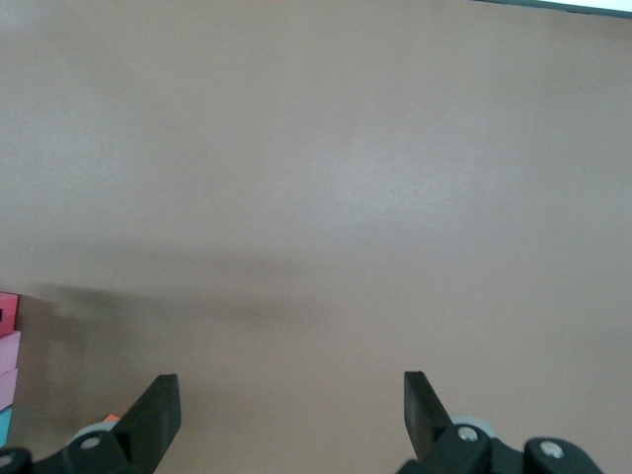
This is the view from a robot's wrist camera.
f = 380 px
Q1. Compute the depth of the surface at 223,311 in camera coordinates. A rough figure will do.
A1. 0.63 m

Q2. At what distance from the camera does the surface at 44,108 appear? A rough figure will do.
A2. 0.61 m

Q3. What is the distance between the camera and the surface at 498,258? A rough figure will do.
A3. 0.62 m

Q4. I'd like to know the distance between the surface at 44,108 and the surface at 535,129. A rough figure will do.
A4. 0.79 m

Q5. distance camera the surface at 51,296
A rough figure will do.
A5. 0.63 m

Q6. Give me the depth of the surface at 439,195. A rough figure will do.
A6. 0.62 m

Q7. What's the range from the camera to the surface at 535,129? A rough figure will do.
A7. 0.61 m

